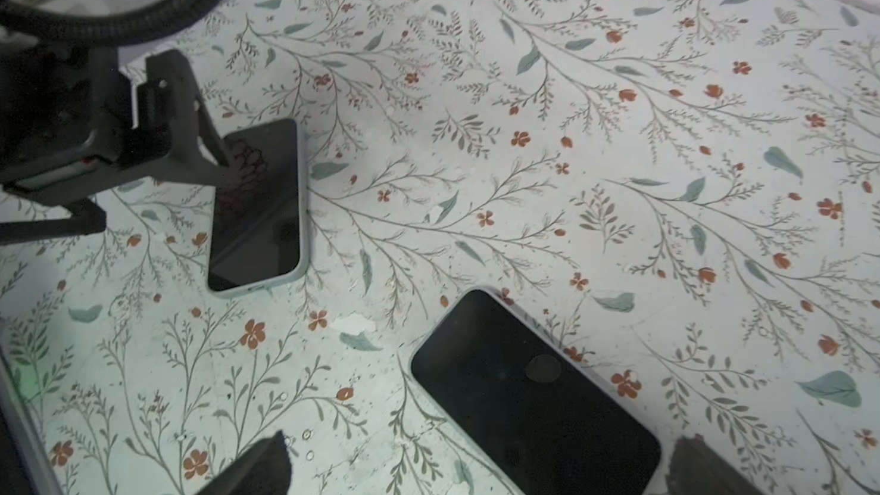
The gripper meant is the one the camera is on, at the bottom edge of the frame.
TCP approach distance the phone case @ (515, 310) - 166 millimeters
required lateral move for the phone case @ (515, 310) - right
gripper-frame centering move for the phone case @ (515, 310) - right by 22 millimeters / down by 79 millimeters
